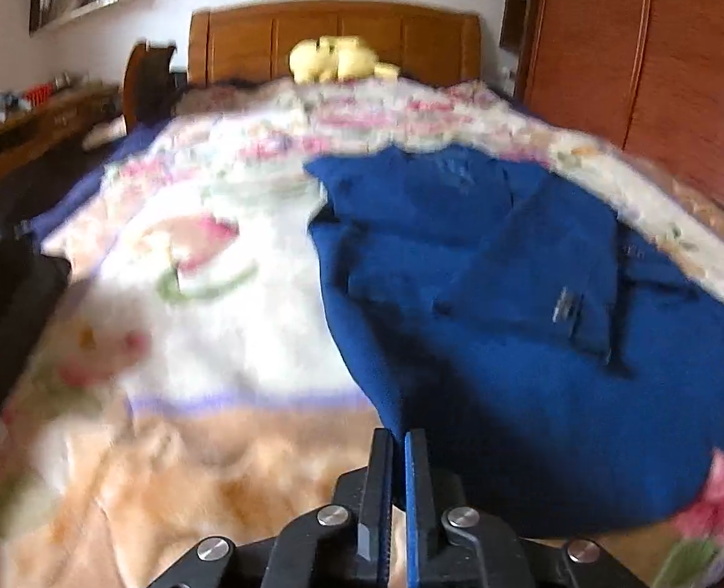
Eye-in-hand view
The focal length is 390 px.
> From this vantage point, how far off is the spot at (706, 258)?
Approximately 40.0 cm
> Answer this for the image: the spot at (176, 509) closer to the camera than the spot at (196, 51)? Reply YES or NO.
YES
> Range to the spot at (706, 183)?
Approximately 63.4 cm
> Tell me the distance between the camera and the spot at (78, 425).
Approximately 17.2 cm
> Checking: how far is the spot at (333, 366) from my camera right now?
Approximately 22.4 cm
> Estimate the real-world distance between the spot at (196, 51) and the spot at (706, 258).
Approximately 175.8 cm
